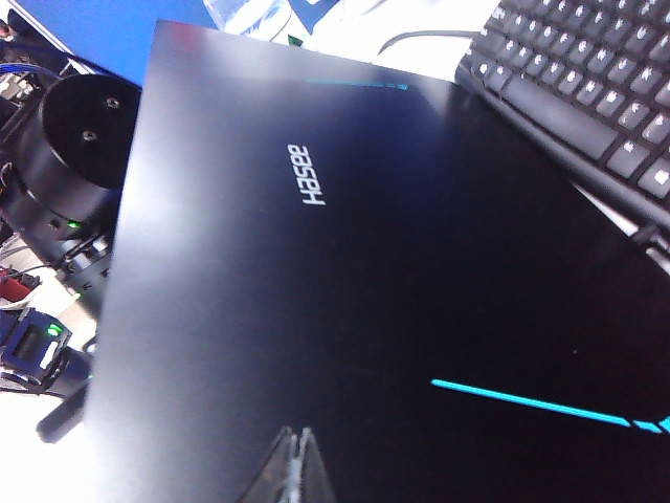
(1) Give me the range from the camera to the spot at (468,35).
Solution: ~18.1 in.
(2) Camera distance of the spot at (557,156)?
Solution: ~12.1 in.
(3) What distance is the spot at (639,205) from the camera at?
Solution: ~10.3 in.
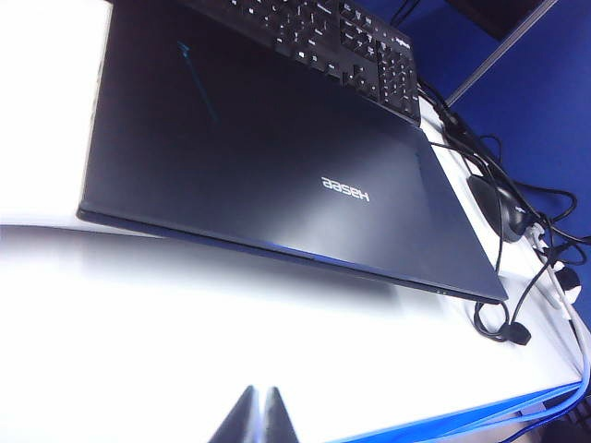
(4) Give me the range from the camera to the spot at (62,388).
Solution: ~8.2 in.
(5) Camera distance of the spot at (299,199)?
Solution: ~11.2 in.
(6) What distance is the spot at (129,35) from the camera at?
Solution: ~11.1 in.
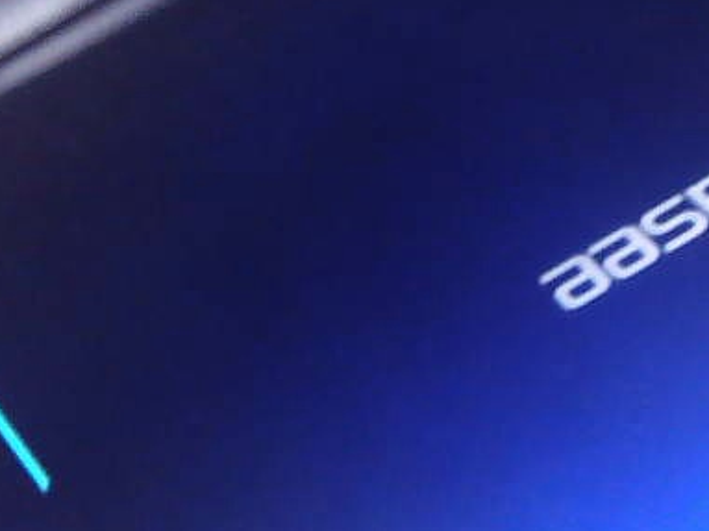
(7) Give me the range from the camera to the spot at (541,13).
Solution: ~8.9 in.
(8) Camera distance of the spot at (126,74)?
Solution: ~9.6 in.
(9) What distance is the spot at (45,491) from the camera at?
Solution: ~7.7 in.
